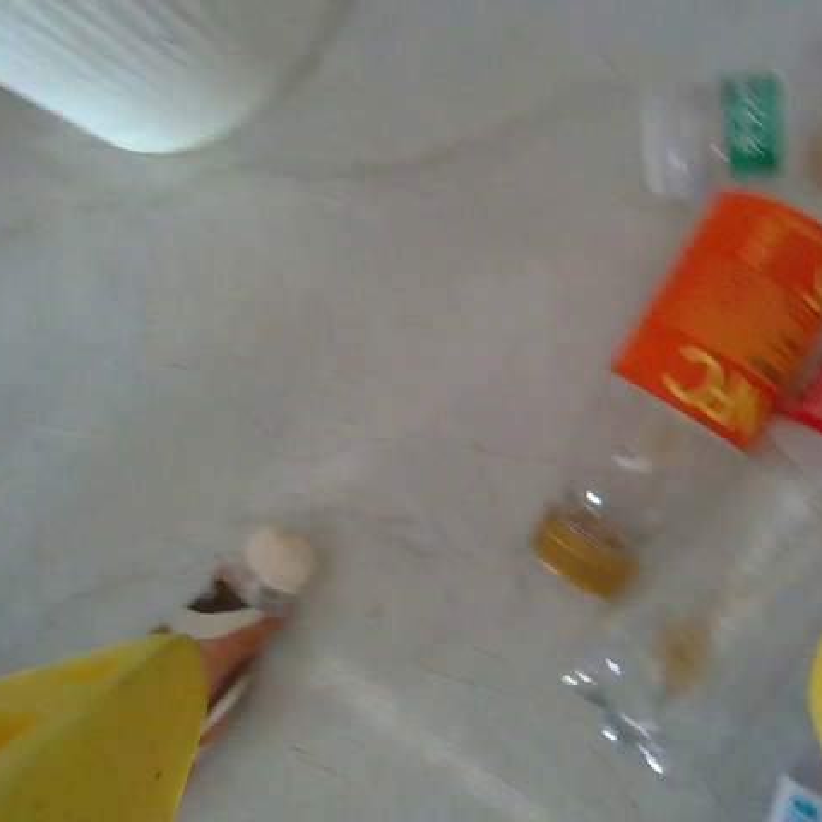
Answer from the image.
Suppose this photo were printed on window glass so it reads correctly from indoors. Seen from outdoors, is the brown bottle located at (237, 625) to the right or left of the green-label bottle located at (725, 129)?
right

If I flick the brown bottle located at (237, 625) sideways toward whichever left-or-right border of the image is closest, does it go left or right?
left

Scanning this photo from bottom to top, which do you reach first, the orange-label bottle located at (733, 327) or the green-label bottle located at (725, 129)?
the orange-label bottle

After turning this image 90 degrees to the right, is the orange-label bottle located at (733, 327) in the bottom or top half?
bottom

